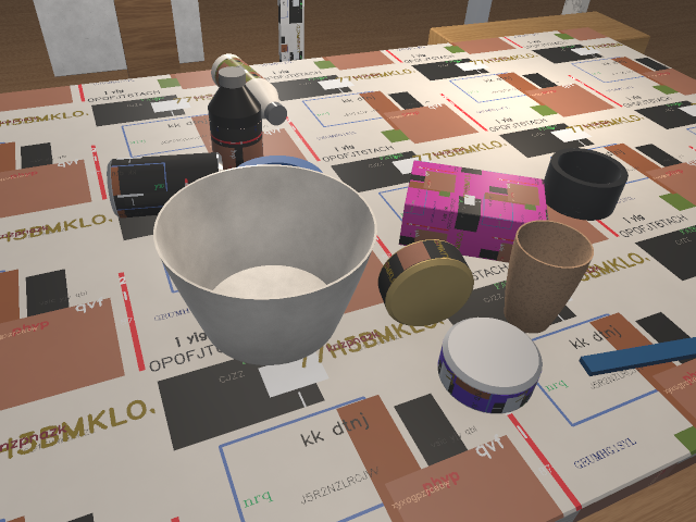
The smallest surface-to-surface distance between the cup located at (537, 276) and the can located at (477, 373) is 2.4 cm.
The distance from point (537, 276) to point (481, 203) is 14.2 cm.
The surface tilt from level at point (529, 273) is 87 degrees.
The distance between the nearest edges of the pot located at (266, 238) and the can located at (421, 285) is 2.1 cm.
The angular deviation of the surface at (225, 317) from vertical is 14 degrees.
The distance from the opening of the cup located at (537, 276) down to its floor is 9.2 cm.
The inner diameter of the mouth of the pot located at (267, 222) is 18.2 cm.
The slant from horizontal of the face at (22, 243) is 0 degrees.
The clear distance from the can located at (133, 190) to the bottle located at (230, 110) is 0.7 cm.
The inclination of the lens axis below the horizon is 41 degrees.
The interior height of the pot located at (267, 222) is 10.5 cm.
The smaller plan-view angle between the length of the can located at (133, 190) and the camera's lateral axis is 13 degrees.
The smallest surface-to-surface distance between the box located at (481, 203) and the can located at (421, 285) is 7.3 cm.
